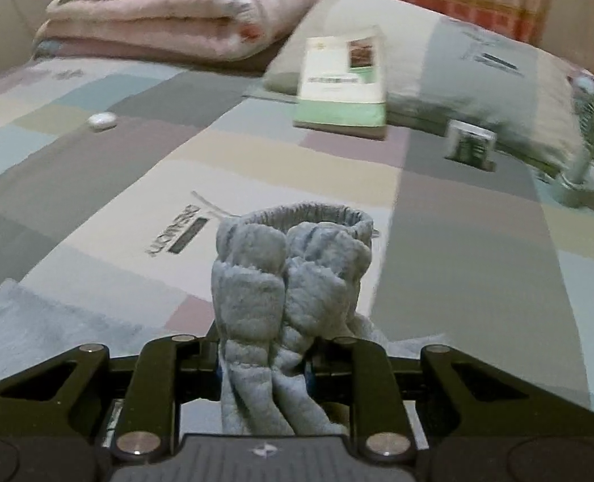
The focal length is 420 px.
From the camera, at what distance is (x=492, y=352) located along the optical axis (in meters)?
0.364

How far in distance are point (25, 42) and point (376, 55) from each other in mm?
1780

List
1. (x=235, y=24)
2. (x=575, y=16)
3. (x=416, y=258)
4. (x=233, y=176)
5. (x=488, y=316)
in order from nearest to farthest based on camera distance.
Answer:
(x=488, y=316) < (x=416, y=258) < (x=233, y=176) < (x=235, y=24) < (x=575, y=16)

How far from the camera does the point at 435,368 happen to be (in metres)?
0.084

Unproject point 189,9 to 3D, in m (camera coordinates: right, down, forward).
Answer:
(-0.262, -0.577, 0.912)

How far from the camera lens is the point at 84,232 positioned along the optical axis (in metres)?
0.448

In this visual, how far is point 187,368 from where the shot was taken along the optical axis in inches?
3.67

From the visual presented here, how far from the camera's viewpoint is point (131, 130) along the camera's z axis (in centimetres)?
68.5

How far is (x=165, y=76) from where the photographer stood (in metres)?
0.947

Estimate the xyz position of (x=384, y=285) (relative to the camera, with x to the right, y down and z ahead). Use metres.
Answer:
(0.091, 0.047, 0.432)

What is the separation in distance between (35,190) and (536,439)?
0.619 meters

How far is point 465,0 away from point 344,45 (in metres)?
1.742

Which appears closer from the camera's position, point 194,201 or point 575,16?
point 194,201

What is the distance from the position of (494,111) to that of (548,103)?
0.130 meters

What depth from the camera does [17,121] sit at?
70.8 cm

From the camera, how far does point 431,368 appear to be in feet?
0.283

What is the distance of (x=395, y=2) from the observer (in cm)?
84.3

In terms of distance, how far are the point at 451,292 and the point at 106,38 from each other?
1180 mm

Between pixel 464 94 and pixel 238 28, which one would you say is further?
pixel 238 28

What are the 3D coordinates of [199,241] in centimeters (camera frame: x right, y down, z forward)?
(-11.0, 0.1, 46.5)

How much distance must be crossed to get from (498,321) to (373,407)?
38.2 cm

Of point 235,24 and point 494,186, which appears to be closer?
point 494,186

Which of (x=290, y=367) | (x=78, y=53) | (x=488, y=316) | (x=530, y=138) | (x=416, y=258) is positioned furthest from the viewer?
(x=78, y=53)
